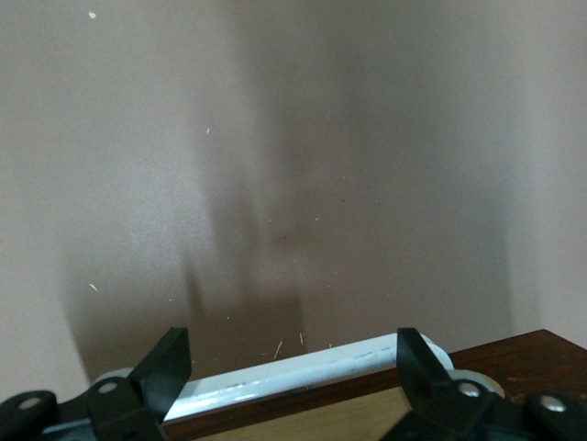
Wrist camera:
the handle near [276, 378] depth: 14.6 cm
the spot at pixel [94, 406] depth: 10.1 cm
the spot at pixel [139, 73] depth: 25.0 cm
